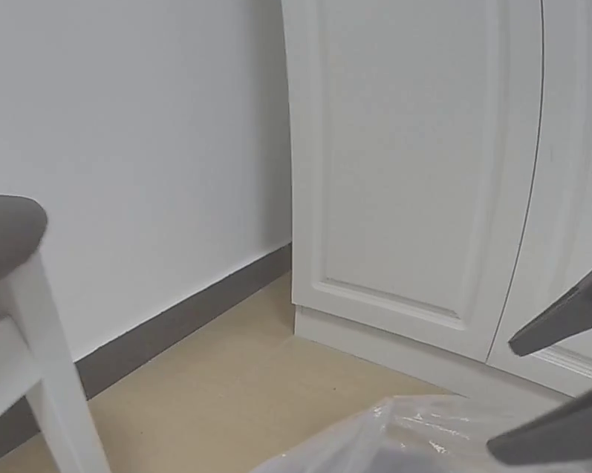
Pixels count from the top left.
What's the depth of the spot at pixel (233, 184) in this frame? Close to 94.2 cm.
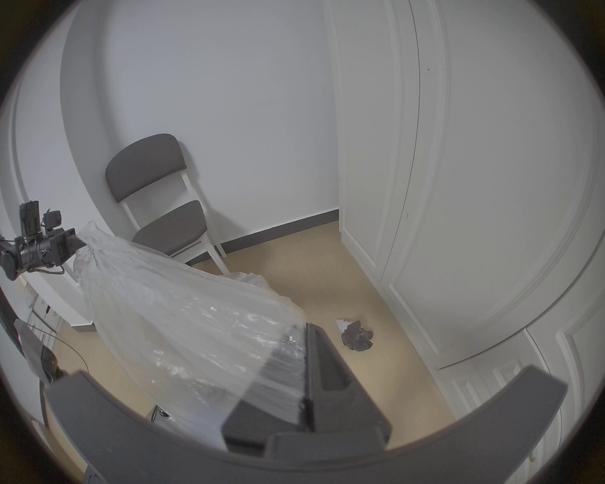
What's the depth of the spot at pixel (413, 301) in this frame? Close to 45.2 cm.
